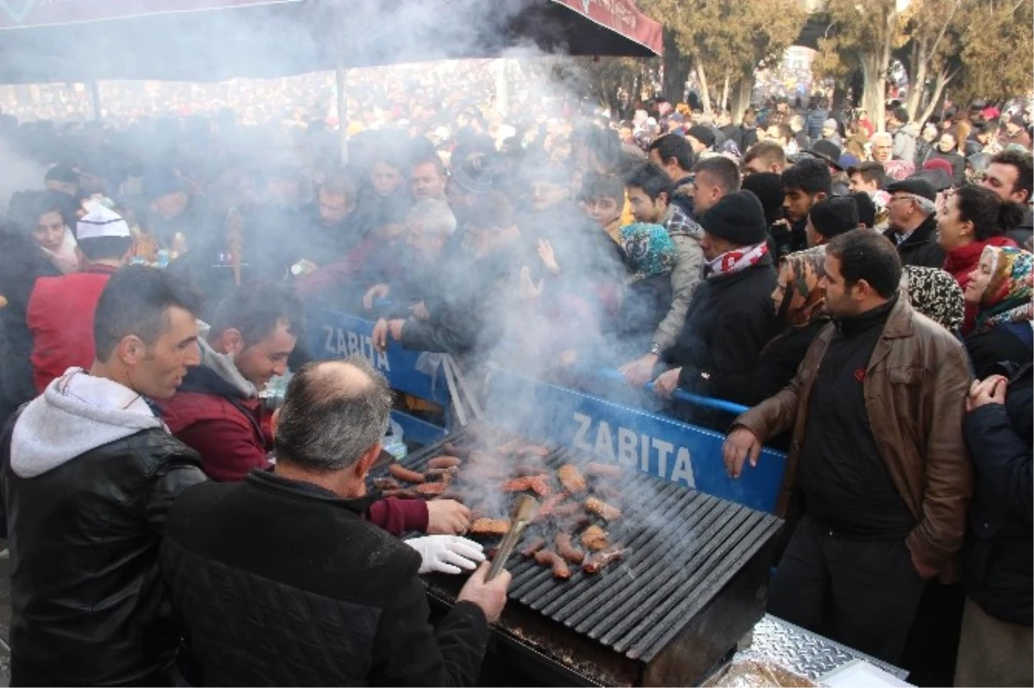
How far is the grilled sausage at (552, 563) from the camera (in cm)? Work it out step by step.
Endpoints: (538, 550), (569, 577)
True span ~ 14.5 cm
Apparent span = sqrt((569 - 538)**2 + (577 - 550)**2) = 41 px
Focal length ~ 780 px
Distance = focal length * true span / apparent span = 780 * 14.5 / 41 = 275.9 cm
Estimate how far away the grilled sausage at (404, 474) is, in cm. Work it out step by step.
Endpoints: (388, 467), (423, 481)
True span ~ 15.8 cm
Apparent span = sqrt((423 - 388)**2 + (481 - 467)**2) = 38 px
Distance = focal length * true span / apparent span = 780 * 15.8 / 38 = 324.3 cm
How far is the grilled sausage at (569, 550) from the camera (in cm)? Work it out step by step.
Endpoints: (556, 535), (581, 563)
True span ~ 13.7 cm
Apparent span = sqrt((581 - 556)**2 + (563 - 535)**2) = 38 px
Distance = focal length * true span / apparent span = 780 * 13.7 / 38 = 281.2 cm
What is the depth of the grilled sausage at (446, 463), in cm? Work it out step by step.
Endpoints: (427, 463), (461, 461)
True span ~ 14.7 cm
Apparent span = sqrt((461 - 427)**2 + (463 - 461)**2) = 34 px
Distance = focal length * true span / apparent span = 780 * 14.7 / 34 = 337.2 cm
